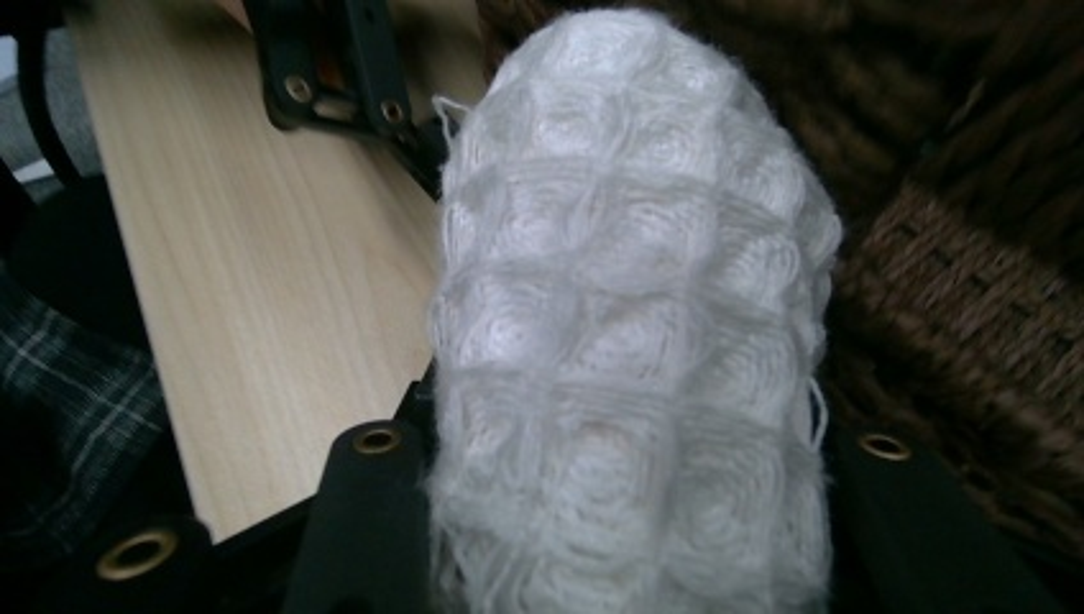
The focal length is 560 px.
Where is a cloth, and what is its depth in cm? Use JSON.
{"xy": [625, 295], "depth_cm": 6.6}
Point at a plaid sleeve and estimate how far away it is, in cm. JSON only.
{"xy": [62, 372], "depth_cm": 21.3}
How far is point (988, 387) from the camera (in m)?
0.077
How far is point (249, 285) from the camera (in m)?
0.173
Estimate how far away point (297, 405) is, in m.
0.155
